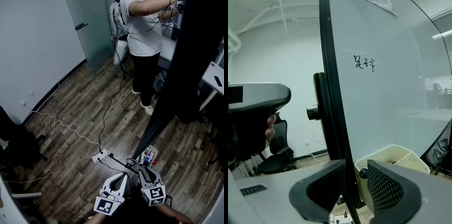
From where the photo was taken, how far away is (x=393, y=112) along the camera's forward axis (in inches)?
7.48

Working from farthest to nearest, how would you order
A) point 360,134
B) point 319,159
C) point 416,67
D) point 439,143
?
point 319,159, point 439,143, point 416,67, point 360,134

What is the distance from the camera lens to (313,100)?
204.6 centimetres

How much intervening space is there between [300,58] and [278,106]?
2.359m

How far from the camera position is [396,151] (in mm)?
180

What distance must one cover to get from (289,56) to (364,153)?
8.230 ft

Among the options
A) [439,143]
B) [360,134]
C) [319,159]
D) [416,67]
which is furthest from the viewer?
[319,159]

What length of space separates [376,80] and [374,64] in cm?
3.4

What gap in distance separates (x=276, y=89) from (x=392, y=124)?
0.226m

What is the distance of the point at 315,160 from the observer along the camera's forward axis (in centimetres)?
185.4

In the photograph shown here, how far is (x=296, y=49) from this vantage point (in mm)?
1923

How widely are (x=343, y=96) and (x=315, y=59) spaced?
2.323 meters

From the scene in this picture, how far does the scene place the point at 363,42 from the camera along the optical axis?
0.159 meters

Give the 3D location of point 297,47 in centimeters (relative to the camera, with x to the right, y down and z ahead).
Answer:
(-105.6, -151.3, 192.5)

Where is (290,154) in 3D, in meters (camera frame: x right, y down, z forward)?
(-0.798, 0.657, 1.326)

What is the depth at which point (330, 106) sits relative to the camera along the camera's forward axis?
13.7 cm

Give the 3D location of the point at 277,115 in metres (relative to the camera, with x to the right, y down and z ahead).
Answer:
(-1.072, 0.053, 1.481)

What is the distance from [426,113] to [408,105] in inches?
6.17

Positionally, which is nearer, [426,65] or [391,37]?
[391,37]

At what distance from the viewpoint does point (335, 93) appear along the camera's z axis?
14.1 cm

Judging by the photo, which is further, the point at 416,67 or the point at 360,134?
the point at 416,67

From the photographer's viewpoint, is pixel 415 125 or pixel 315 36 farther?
pixel 315 36

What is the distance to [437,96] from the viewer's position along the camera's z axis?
0.310m
